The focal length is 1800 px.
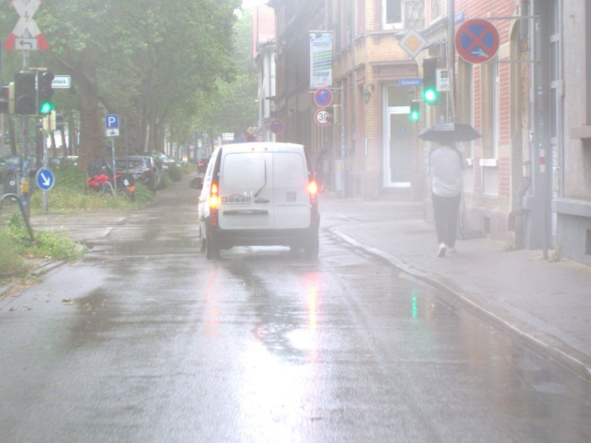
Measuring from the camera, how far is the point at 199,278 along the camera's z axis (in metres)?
22.4

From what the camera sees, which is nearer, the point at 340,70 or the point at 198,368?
the point at 198,368

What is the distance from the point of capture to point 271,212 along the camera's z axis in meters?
27.2

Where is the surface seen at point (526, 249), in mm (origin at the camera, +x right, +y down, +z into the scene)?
(3262, 390, 25558)

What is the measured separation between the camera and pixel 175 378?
12269mm

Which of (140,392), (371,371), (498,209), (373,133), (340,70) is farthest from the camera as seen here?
(340,70)

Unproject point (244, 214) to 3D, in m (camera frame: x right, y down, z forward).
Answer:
(-0.77, -0.10, 26.98)

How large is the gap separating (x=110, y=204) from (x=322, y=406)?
4527 centimetres

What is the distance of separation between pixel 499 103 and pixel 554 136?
7285 mm

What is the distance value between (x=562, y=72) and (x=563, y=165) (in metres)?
2.59

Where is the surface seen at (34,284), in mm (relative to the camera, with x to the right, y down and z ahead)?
(-3016, 727, 20810)

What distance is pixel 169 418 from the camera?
34.9 feet

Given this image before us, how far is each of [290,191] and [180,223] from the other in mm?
1730

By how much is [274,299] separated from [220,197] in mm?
1836

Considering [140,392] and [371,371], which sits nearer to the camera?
[140,392]

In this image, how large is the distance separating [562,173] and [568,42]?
5.95 ft

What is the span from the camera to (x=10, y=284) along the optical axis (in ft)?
66.4

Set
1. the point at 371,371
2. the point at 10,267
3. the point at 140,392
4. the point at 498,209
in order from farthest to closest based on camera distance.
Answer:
the point at 498,209, the point at 10,267, the point at 371,371, the point at 140,392

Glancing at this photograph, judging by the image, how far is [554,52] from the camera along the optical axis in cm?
2293

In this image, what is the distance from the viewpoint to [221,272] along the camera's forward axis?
23772mm

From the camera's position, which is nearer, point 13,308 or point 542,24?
point 13,308

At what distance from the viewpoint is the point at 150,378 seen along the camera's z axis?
483 inches

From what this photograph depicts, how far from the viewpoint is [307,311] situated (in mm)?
27263
